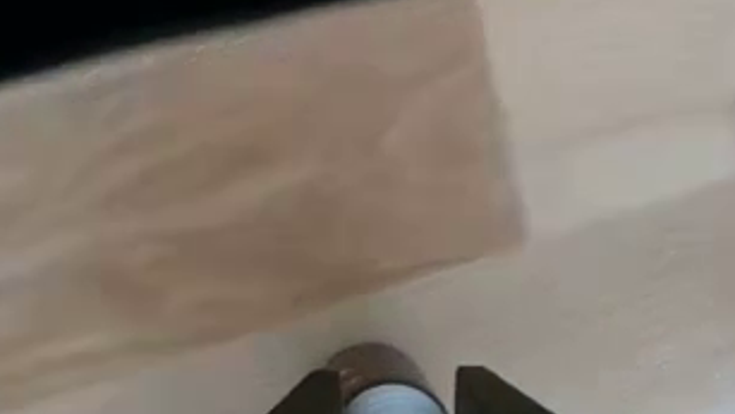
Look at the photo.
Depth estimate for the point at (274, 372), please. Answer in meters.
Looks like 0.13 m.
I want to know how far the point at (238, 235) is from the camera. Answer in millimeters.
126 mm or so.
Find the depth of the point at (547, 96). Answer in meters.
Close to 0.13 m.
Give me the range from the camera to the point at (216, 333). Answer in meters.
It's 0.13 m away.
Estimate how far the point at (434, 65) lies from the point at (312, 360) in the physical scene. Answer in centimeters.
About 5 cm apart.
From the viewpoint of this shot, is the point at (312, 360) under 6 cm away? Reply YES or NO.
NO
